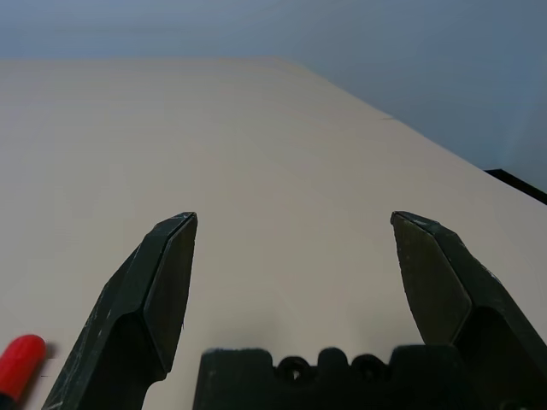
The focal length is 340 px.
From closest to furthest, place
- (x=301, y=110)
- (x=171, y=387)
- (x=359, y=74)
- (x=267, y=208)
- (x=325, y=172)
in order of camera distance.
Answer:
(x=171, y=387)
(x=267, y=208)
(x=325, y=172)
(x=301, y=110)
(x=359, y=74)

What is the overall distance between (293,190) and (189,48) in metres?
0.597

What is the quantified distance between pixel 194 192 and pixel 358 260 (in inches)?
5.94

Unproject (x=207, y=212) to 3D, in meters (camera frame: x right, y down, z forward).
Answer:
(-0.048, 0.006, 0.266)

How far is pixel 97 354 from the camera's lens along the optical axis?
6.4cm

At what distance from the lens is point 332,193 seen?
0.970 ft

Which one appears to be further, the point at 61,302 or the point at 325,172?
the point at 325,172

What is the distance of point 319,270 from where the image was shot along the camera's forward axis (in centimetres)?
21.0

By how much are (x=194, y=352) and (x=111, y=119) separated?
0.388 meters

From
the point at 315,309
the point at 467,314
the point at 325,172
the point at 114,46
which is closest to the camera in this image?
the point at 467,314

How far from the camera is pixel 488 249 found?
232mm

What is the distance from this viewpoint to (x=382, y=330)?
172 mm

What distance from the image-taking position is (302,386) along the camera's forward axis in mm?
57

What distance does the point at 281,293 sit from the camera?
7.61 inches

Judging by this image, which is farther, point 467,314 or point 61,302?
point 61,302

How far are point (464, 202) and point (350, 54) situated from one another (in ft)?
2.349

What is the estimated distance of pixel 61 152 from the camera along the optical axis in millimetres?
364

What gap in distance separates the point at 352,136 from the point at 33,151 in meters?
0.367

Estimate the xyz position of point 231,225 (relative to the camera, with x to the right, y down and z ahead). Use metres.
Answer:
(-0.028, 0.015, 0.251)

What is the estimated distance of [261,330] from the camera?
6.74 inches

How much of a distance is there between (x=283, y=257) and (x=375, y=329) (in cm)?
7.2

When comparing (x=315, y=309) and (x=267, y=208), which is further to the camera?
(x=267, y=208)

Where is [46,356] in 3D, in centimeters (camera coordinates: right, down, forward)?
(-10.4, 7.1, 15.6)
